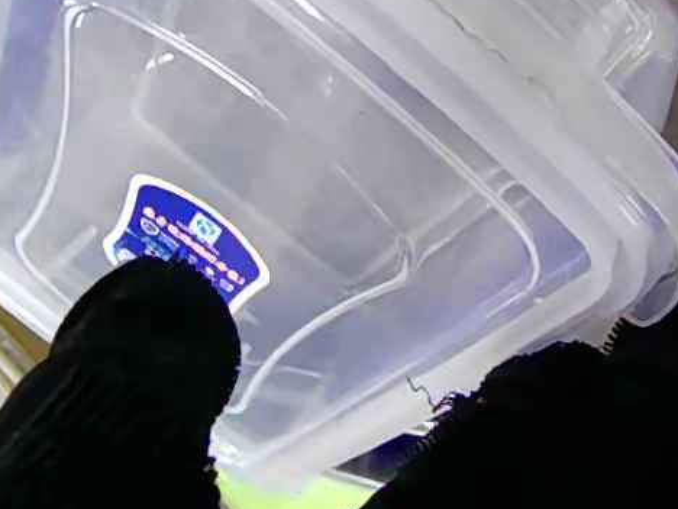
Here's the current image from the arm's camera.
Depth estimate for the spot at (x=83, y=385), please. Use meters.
About 0.091 meters.
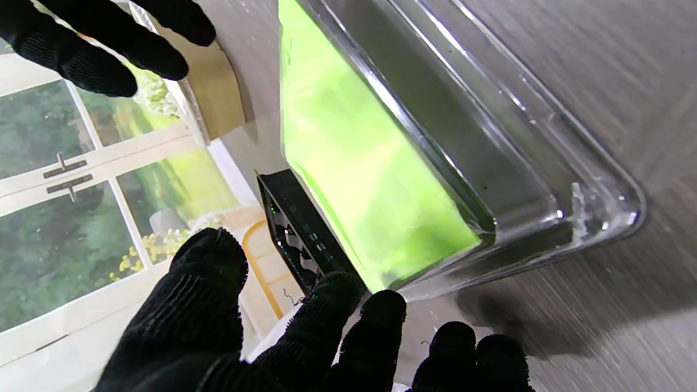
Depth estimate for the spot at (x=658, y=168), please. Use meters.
About 0.072 meters.
